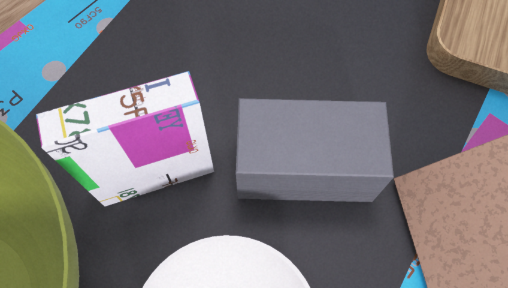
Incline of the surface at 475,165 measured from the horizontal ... 44°
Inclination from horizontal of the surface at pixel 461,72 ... 90°
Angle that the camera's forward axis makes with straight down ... 23°
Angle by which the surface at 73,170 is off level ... 90°
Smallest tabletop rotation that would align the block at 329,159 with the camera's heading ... 90°
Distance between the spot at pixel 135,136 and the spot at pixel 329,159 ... 9 cm
